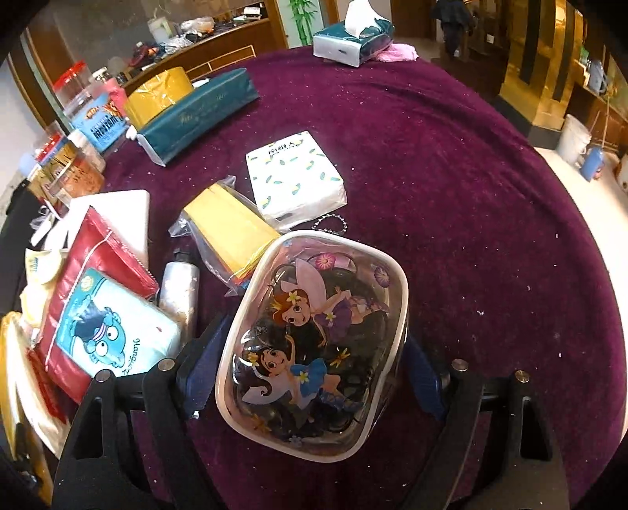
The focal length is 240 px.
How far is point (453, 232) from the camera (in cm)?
13.6
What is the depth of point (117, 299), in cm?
9.8
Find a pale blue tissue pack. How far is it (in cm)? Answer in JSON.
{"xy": [114, 334], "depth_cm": 9.0}
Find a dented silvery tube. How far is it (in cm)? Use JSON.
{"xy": [181, 290], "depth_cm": 13.2}
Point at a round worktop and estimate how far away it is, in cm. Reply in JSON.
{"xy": [451, 165], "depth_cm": 16.4}
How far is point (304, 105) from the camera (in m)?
0.245
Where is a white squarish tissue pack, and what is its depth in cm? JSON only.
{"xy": [294, 176], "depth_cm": 14.9}
